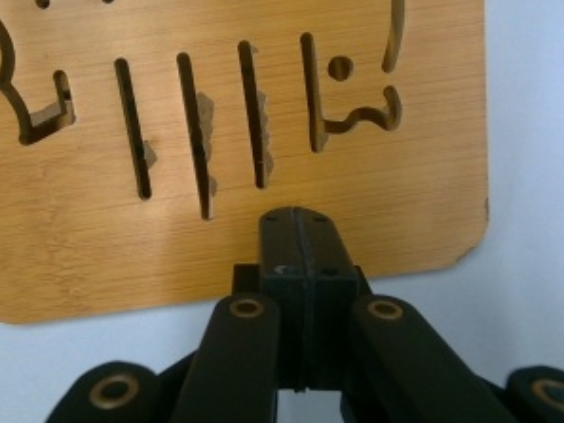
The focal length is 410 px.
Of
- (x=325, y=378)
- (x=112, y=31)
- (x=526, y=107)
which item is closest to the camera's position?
(x=325, y=378)

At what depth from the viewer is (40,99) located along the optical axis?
9.7 centimetres

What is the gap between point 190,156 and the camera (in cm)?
10.2

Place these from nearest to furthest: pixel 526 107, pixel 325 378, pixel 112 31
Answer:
pixel 325 378
pixel 112 31
pixel 526 107

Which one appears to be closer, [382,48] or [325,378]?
[325,378]

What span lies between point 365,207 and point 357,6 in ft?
0.160

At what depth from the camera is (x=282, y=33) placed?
0.327ft

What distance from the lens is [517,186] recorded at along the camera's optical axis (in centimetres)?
11.9

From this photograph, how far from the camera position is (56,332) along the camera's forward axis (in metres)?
0.106

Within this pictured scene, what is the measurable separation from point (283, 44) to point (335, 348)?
71mm

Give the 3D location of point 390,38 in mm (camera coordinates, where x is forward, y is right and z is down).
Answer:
(103, 26, -42)

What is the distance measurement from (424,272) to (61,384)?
0.100 metres

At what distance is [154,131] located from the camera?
0.101m

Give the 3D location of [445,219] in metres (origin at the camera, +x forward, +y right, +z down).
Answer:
(0.110, 0.042, 0.002)

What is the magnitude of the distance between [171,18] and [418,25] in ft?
0.196

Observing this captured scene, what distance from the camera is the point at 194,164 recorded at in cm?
10.3

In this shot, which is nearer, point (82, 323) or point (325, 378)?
point (325, 378)

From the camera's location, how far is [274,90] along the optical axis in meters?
0.102

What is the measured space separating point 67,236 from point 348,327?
74 mm

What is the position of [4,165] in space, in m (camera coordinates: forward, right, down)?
(0.098, -0.069, -0.011)

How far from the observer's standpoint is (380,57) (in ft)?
0.339

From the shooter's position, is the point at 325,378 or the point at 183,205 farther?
the point at 183,205

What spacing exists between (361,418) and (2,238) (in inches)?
3.70
